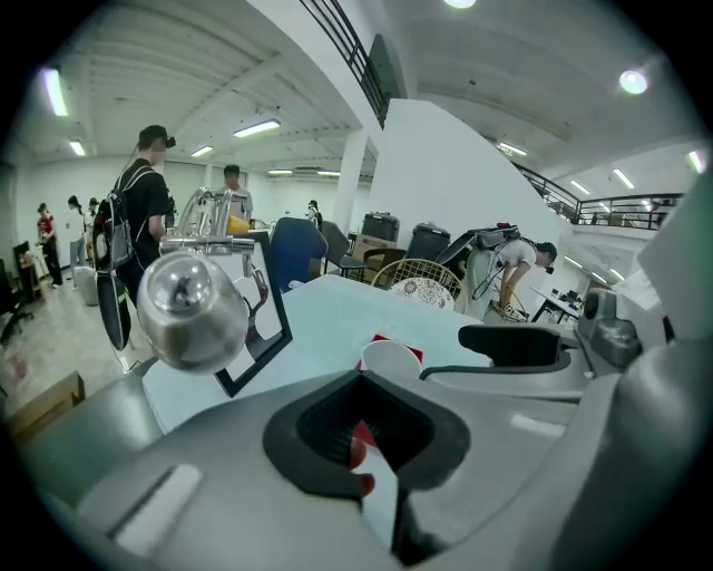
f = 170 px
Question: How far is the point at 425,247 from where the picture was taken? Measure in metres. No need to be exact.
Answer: 2.4 m.

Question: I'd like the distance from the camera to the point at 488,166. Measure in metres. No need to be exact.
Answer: About 2.1 m from the camera.

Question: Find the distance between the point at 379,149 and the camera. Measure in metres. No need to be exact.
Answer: 2.7 m or so.

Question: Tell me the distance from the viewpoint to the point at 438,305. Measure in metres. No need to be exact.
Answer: I'd say 0.9 m.

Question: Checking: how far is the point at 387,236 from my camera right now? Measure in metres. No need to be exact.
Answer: Roughly 2.5 m from the viewpoint.

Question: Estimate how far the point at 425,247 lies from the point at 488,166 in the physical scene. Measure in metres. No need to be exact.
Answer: I'd say 2.0 m.

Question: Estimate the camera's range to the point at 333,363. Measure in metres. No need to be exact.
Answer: The depth is 0.3 m.

